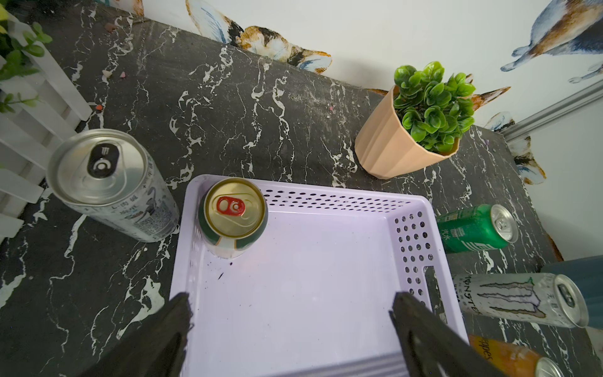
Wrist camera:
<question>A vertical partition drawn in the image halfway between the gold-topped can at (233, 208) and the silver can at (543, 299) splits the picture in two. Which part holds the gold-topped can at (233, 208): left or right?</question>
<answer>Left</answer>
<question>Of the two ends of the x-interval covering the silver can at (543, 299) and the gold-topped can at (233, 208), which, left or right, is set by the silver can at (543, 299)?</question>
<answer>Right</answer>
